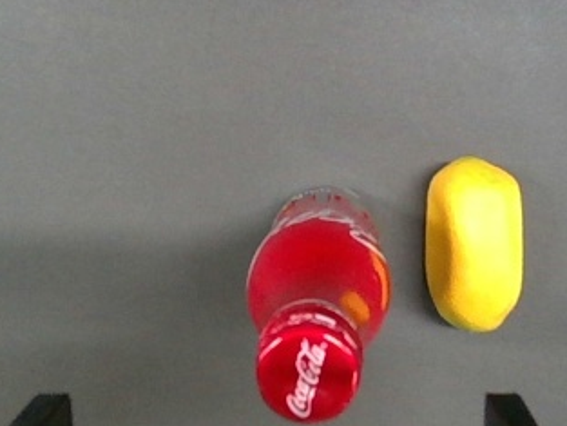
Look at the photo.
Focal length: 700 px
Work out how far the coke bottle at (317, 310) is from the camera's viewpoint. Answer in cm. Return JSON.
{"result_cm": 18.9}
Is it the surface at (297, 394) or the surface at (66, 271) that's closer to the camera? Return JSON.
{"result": "surface at (297, 394)"}
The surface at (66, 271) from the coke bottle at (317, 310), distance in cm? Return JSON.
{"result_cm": 22.3}
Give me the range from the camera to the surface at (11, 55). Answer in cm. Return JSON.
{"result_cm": 35.9}
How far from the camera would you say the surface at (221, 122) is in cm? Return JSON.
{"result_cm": 35.6}
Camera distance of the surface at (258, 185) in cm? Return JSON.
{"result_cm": 36.0}
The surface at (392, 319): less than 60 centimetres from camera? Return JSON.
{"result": true}
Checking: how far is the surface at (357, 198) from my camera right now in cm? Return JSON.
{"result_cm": 35.6}
